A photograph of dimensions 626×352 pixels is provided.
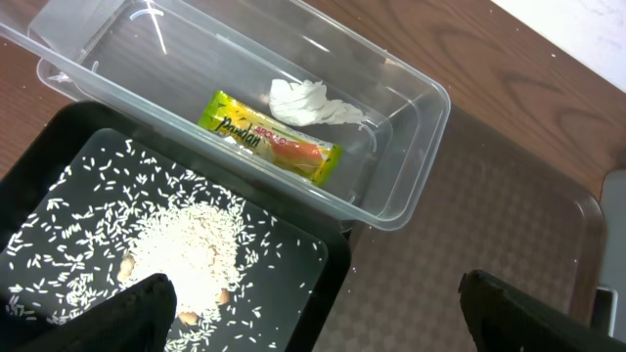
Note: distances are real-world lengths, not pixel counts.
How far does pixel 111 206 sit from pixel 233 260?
4.60 inches

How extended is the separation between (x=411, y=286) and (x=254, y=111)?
0.782ft

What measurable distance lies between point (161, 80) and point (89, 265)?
0.180m

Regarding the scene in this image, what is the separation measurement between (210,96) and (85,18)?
121 millimetres

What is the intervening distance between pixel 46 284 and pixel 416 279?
33.5 cm

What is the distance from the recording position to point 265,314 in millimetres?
291

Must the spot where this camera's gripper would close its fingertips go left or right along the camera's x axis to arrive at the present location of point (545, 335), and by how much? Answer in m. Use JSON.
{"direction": "right", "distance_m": 0.047}

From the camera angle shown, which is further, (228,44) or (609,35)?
(609,35)

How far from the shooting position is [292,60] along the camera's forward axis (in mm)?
328

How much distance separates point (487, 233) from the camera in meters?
0.365

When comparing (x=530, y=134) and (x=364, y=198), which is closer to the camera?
(x=364, y=198)

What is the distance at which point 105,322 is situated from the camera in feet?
0.215

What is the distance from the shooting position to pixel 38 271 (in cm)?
25.7

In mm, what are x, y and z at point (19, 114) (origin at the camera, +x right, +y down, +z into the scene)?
(-260, -54, 275)

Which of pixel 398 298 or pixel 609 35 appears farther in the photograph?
pixel 609 35

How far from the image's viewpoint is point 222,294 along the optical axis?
0.935ft

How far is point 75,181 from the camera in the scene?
275 millimetres

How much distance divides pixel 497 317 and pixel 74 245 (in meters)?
0.312

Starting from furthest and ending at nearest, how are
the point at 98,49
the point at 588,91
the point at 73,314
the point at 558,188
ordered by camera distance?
the point at 588,91 > the point at 558,188 > the point at 98,49 > the point at 73,314

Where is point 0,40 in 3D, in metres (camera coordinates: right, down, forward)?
(-0.283, -0.122, 0.283)

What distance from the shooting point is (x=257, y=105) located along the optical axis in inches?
12.87

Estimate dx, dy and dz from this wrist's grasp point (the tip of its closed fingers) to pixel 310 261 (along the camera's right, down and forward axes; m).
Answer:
(-0.004, 0.050, 0.215)

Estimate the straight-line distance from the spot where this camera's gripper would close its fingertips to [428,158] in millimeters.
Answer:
182

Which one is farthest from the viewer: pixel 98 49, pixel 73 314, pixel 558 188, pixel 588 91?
pixel 588 91

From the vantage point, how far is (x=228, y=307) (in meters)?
0.284

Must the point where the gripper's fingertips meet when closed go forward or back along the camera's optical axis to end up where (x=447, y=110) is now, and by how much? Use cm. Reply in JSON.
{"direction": "forward", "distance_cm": 16.0}

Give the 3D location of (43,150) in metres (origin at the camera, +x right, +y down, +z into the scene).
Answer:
(-0.218, -0.021, 0.252)
